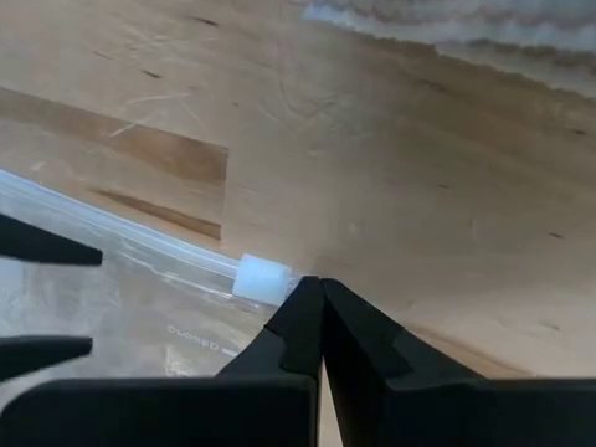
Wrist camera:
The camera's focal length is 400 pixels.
Input: Any idea how far the white slider @ x=261, y=278 is from the surface at x=150, y=82 in centimetres? Leave out the unit.
Output: 6.1
Input: How far does the camera sit from the white slider @ x=261, y=278 in centimetres? Leave out the unit.
Output: 11.6
Input: Find the distance between the surface at x=563, y=135 and the camera. In centimetres, please. Leave out the unit.
Output: 8.0
Input: Which is farther from the spot the photo was taken from, the surface at x=364, y=203 or the surface at x=505, y=19?
Output: surface at x=364, y=203
Input: Give me the direct distance from the surface at x=250, y=148 to the surface at x=184, y=73. In centimetres, please. Leave out the unit.
Output: 2.5
Input: depth from camera for the surface at x=320, y=81
In centimetres, please. Leave out the unit.
Output: 9.1
Input: Tell me the distance from the viewpoint to the surface at x=150, y=82. In centimetres, please. Leave out the unit.
Output: 10.5
